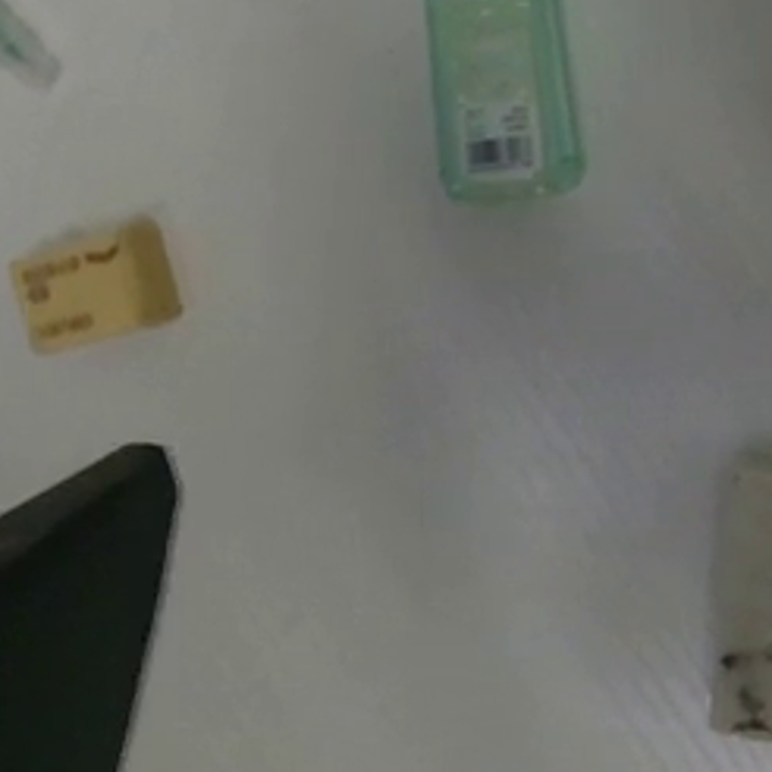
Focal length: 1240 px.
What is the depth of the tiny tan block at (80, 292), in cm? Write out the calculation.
Physical size ≈ 3.4 cm
Edges: (24, 310), (168, 265)
Size in pixels = √((168 - 24)² + (310 - 265)²) = 151 px
Distance from the camera = focal length · physical size / size in pixels = 1240 · 3.4 / 151 = 27.9 cm
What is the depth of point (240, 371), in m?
0.27
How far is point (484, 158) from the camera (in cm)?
23.3
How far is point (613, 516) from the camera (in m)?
0.25
